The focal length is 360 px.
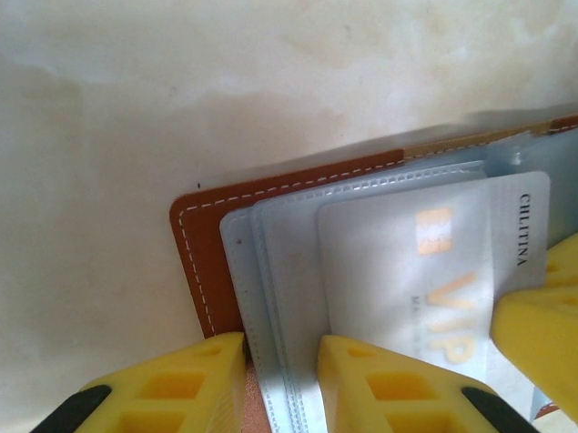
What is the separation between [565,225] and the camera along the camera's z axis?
0.10 m

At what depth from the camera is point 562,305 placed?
0.262ft

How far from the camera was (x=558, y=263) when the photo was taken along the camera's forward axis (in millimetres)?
93

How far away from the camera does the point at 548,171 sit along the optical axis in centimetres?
9.0

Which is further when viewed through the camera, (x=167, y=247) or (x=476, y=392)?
(x=167, y=247)

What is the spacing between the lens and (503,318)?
8.8 cm

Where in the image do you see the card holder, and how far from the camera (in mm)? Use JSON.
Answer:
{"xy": [201, 243], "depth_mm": 84}

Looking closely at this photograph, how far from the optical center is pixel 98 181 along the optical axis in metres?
0.07

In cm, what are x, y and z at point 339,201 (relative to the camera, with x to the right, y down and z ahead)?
(1.1, -0.3, 7.9)

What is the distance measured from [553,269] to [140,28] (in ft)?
0.37

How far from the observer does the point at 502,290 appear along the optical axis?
0.09 meters

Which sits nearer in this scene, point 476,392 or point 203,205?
point 476,392

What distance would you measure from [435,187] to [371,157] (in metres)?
0.02

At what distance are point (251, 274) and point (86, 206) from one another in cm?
3.9

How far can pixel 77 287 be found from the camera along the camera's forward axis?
8.1 centimetres

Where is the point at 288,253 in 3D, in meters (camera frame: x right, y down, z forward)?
(0.000, 0.008, 0.081)

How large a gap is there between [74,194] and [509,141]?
0.351 ft
